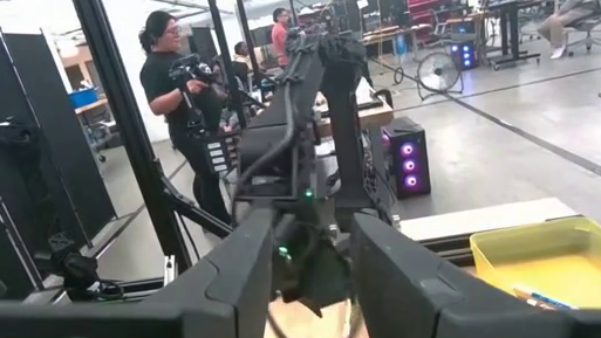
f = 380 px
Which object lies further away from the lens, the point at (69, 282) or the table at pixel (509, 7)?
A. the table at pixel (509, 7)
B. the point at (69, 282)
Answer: A.
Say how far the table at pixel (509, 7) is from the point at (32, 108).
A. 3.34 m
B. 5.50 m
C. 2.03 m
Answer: B.
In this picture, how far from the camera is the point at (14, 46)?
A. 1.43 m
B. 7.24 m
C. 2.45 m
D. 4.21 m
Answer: C.
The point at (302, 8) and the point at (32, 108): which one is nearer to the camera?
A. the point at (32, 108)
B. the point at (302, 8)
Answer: A.
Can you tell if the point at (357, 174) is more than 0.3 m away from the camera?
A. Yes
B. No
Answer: A.
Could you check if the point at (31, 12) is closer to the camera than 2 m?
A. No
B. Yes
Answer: A.
